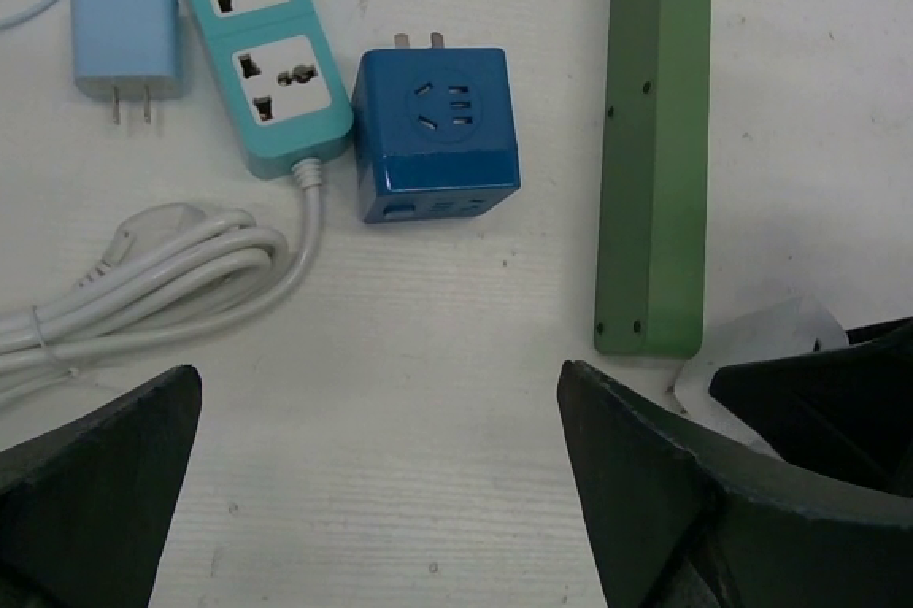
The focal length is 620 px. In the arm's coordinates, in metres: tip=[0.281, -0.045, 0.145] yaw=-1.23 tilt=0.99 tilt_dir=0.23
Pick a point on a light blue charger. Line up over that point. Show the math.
Light blue charger: pixel (127, 43)
Spot straight below the gripper: (343, 364)
Error right in the image ≈ -0.093 m
Error up in the image ≈ 0.132 m
Image right, in the arm's axes = (cos(yaw), sin(yaw)) = (cos(-1.23), sin(-1.23)) = (0.334, -0.942)
Image up, in the arm's axes = (-sin(yaw), cos(yaw)) = (0.942, 0.334)
Move = error right * image right + error up * image up = -0.093 * (0.334, -0.942) + 0.132 * (0.942, 0.334) = (0.093, 0.132) m
New position = tip + move = (0.281, -0.045) + (0.093, 0.132) = (0.374, 0.087) m
Distance to move = sqrt(0.093^2 + 0.132^2) = 0.161 m
Already lined up (within 0.02 m)? 0.161 >= 0.02, so no
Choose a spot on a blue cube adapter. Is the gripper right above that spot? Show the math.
Blue cube adapter: pixel (437, 137)
Spot straight below the gripper: (343, 364)
Error right in the image ≈ 0.030 m
Error up in the image ≈ 0.088 m
Image right, in the arm's axes = (cos(yaw), sin(yaw)) = (cos(-1.23), sin(-1.23)) = (0.334, -0.942)
Image up, in the arm's axes = (-sin(yaw), cos(yaw)) = (0.942, 0.334)
Move = error right * image right + error up * image up = 0.030 * (0.334, -0.942) + 0.088 * (0.942, 0.334) = (0.093, 0.001) m
New position = tip + move = (0.281, -0.045) + (0.093, 0.001) = (0.374, -0.044) m
Distance to move = sqrt(0.093^2 + 0.001^2) = 0.093 m
Lined up (within 0.02 m)? 0.093 >= 0.02, so no
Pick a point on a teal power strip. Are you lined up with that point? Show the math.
Teal power strip: pixel (254, 27)
Spot straight below the gripper: (343, 364)
Error right in the image ≈ -0.042 m
Error up in the image ≈ 0.141 m
Image right, in the arm's axes = (cos(yaw), sin(yaw)) = (cos(-1.23), sin(-1.23)) = (0.334, -0.942)
Image up, in the arm's axes = (-sin(yaw), cos(yaw)) = (0.942, 0.334)
Move = error right * image right + error up * image up = -0.042 * (0.334, -0.942) + 0.141 * (0.942, 0.334) = (0.119, 0.087) m
New position = tip + move = (0.281, -0.045) + (0.119, 0.087) = (0.400, 0.042) m
Distance to move = sqrt(0.119^2 + 0.087^2) = 0.147 m
Lined up (within 0.02 m)? 0.147 >= 0.02, so no
